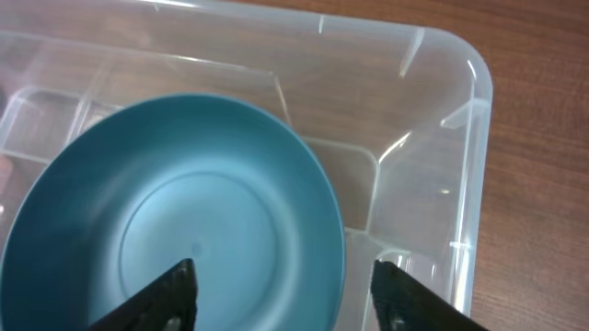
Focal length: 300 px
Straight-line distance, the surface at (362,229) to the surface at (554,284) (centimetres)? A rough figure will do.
15
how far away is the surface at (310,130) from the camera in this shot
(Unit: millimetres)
262
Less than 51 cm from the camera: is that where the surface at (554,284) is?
yes
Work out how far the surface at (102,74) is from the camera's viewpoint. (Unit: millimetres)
292
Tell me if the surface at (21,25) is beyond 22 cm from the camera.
yes
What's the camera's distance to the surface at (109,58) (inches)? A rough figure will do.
12
